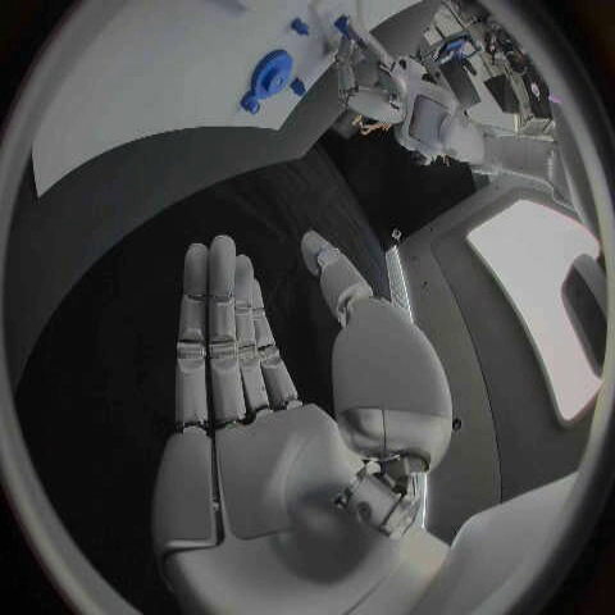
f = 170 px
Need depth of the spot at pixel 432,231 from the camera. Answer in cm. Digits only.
195.8
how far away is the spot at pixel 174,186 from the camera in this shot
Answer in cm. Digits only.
18.9
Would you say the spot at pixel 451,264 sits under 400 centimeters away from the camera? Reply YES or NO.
YES
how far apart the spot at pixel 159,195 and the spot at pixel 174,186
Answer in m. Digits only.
0.028
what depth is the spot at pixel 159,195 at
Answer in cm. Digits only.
17.1
